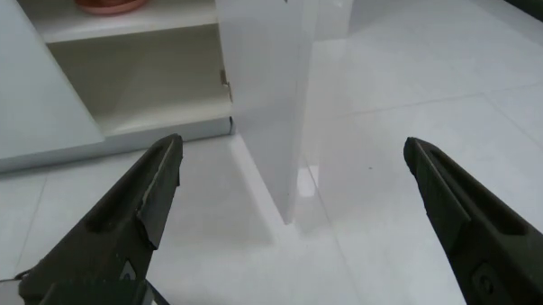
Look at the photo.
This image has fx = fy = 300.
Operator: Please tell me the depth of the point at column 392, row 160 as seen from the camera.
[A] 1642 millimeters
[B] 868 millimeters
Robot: [B]
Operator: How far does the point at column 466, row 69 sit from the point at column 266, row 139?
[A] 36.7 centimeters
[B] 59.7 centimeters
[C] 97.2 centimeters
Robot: [C]
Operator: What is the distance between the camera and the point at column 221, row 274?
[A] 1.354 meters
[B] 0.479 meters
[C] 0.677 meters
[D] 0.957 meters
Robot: [C]
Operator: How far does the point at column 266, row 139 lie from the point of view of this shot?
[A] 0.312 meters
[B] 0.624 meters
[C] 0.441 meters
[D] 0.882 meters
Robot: [B]
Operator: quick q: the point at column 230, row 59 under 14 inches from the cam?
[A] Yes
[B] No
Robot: [B]
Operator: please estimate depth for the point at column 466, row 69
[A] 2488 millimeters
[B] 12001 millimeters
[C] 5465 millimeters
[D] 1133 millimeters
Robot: [D]
